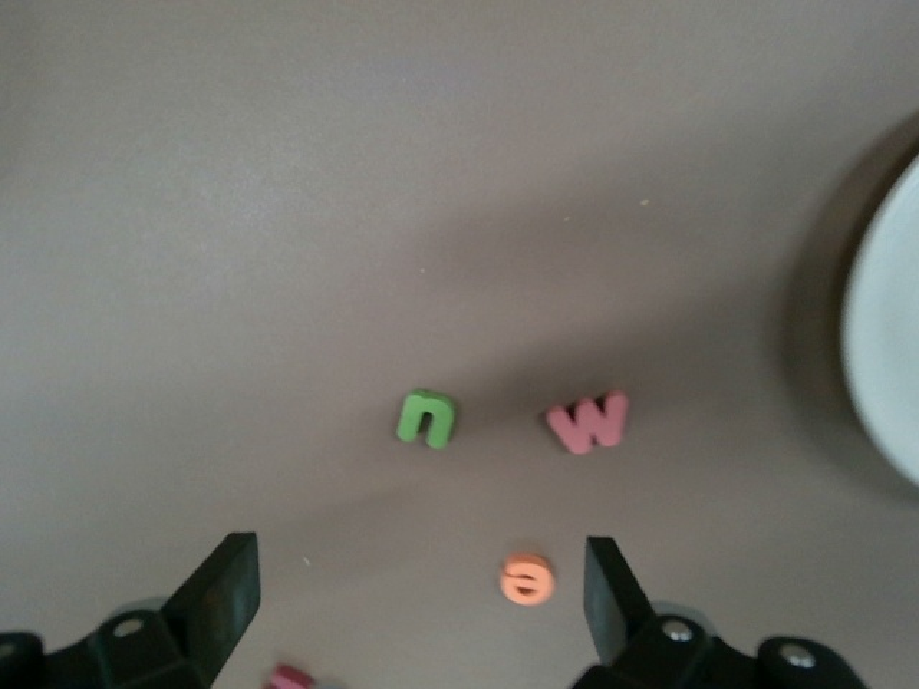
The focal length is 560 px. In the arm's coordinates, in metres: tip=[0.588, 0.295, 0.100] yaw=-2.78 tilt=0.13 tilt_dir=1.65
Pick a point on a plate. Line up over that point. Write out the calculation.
Plate: pixel (882, 293)
Going straight down, the gripper lands at: (445, 424)
Error right in the image ≈ 0.186 m
Error up in the image ≈ 0.061 m
Image right, in the arm's axes = (cos(yaw), sin(yaw)) = (cos(-2.78), sin(-2.78)) = (-0.935, -0.354)
Image up, in the arm's axes = (-sin(yaw), cos(yaw)) = (0.354, -0.935)
Move = error right * image right + error up * image up = 0.186 * (-0.935, -0.354) + 0.061 * (0.354, -0.935) = (-0.152, -0.123) m
Target = tip + move = (0.588, 0.295) + (-0.152, -0.123) = (0.436, 0.172) m
Length of the move = sqrt((-0.152)^2 + (-0.123)^2) = 0.196 m
Lined up to begin with (within 0.02 m)? 0.196 >= 0.02, so no
